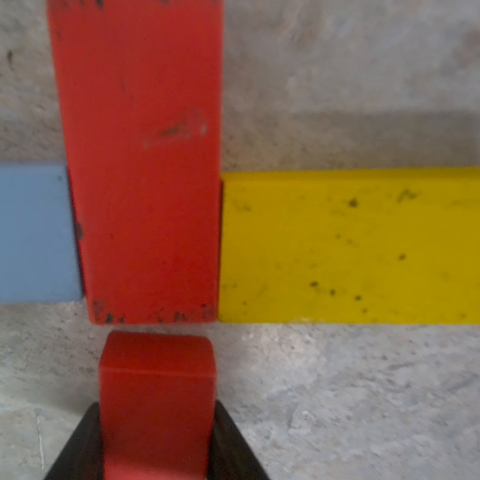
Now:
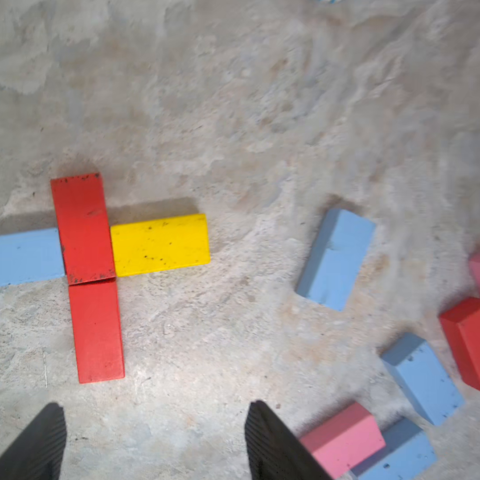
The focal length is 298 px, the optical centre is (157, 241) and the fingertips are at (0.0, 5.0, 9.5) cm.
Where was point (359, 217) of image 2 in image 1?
out of view
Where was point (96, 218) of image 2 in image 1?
[186, 150]
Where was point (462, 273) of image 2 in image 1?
out of view
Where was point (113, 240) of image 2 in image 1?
[228, 225]
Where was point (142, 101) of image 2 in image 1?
out of view
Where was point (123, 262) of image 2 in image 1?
[245, 291]
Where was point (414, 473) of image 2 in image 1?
out of view
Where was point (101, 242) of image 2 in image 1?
[191, 227]
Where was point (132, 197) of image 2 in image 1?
[292, 94]
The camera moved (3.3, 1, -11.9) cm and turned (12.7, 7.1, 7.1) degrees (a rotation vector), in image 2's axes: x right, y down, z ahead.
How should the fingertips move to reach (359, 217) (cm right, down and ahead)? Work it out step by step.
Match in image 1: out of view, so can't triangulate
Depth by eye: about 19.1 cm
Right of the camera = (x - centre x) * depth / focal length = (359 - 157) * 19.1 / 298 = 12.9 cm
Down from the camera = (y - centre y) * depth / focal length = (217 - 241) * 19.1 / 298 = -1.5 cm
Offset = (right, down, depth) - fingertips = (12.9, -1.5, 19.1) - (0.0, 5.0, 9.5) = (12.9, -6.5, 9.6) cm
Would the fingertips close on that exact spot? no
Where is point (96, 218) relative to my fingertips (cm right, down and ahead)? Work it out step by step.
Match in image 1: (186, 150)
Lens distortion: small
Without the rotation = (186, 150) rotated by (-12.7, -7.1, -7.1) degrees = (142, 218)
Parallax in x = 142 - 96 = 46 px
Pixels from centre = 142 - 157 = -15 px
Depth = (focal length * move right - pixels from centre * move ahead) / parallax = (298 * 3.3 - (-15) * (-11.9)) / 46 = (983.4 - 178.5) / 46 = 804.9 / 46 = 17.5 cm
Right of the camera = (x - centre x) * depth / focal length = (96 - 157) * 17.5 / 298 = -3.6 cm
Down from the camera = (y - centre y) * depth / focal length = (218 - 241) * 17.5 / 298 = -1.4 cm
Offset = (right, down, depth) - fingertips = (-3.6, -1.4, 17.5) - (0.0, 5.0, 9.5) = (-3.6, -6.4, 8.0) cm
Would the fingertips close on that exact spot? no
